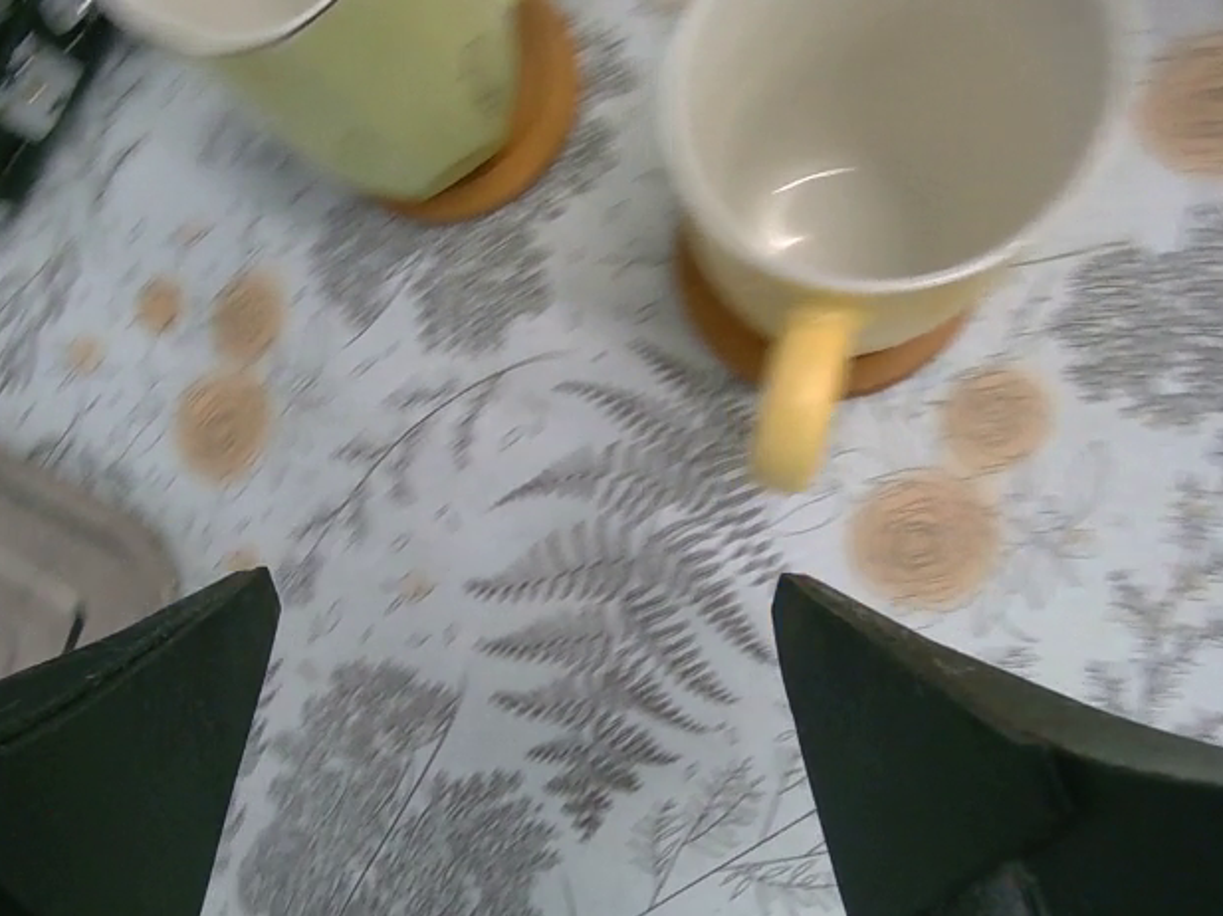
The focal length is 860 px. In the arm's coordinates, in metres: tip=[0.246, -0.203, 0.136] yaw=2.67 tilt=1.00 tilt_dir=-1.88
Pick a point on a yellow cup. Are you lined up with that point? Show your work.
Yellow cup: pixel (847, 256)
Going straight down, the gripper lands at: (622, 584)
Error right in the picture ≈ 0.070 m
Error up in the picture ≈ 0.096 m
Picture right, in the arm's axes = (cos(yaw), sin(yaw)) = (cos(2.67), sin(2.67)) = (-0.891, 0.454)
Picture up, in the arm's axes = (-sin(yaw), cos(yaw)) = (-0.454, -0.891)
Move = error right · picture right + error up · picture up = 0.070 · (-0.891, 0.454) + 0.096 · (-0.454, -0.891) = (-0.106, -0.054) m
New position = tip + move = (0.246, -0.203) + (-0.106, -0.054) = (0.140, -0.257) m
Length of the move = √((-0.106)² + (-0.054)²) = 0.119 m
Lined up (within 0.02 m)? 0.119 ≥ 0.02, so no
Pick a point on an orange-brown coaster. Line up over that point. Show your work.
Orange-brown coaster: pixel (550, 70)
Going straight down, the gripper lands at: (622, 584)
Error right in the picture ≈ -0.019 m
Error up in the picture ≈ 0.168 m
Picture right, in the arm's axes = (cos(yaw), sin(yaw)) = (cos(2.67), sin(2.67)) = (-0.891, 0.454)
Picture up, in the arm's axes = (-sin(yaw), cos(yaw)) = (-0.454, -0.891)
Move = error right · picture right + error up · picture up = -0.019 · (-0.891, 0.454) + 0.168 · (-0.454, -0.891) = (-0.059, -0.158) m
New position = tip + move = (0.246, -0.203) + (-0.059, -0.158) = (0.187, -0.361) m
Length of the move = √((-0.059)² + (-0.158)²) = 0.169 m
Already lined up (within 0.02 m)? 0.169 ≥ 0.02, so no
